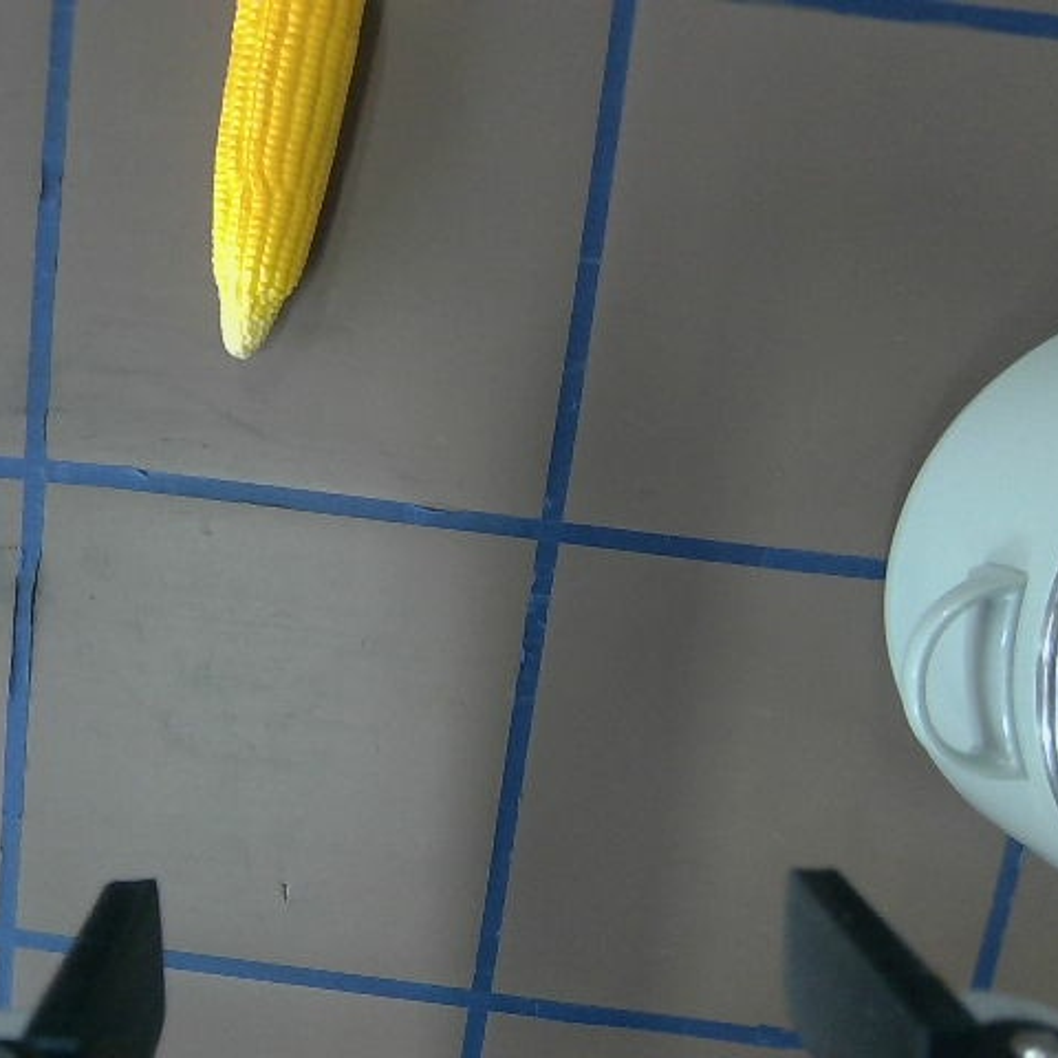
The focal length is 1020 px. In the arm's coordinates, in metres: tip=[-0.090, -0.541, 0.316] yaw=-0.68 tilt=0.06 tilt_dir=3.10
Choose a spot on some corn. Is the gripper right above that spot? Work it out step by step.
Corn: pixel (294, 45)
Spot straight below the gripper: (447, 557)
Gap right in the picture ≈ -0.061 m
Gap up in the picture ≈ 0.216 m
Picture right, in the arm's axes = (cos(yaw), sin(yaw)) = (cos(-0.68), sin(-0.68)) = (0.778, -0.629)
Picture up, in the arm's axes = (-sin(yaw), cos(yaw)) = (0.629, 0.778)
Move = gap right × picture right + gap up × picture up = -0.061 × (0.778, -0.629) + 0.216 × (0.629, 0.778) = (0.088, 0.206) m
New position = tip + move = (-0.090, -0.541) + (0.088, 0.206) = (-0.002, -0.335) m
Length of the move = √(0.088² + 0.206²) = 0.224 m
Lined up (within 0.02 m)? 0.224 ≥ 0.02, so no
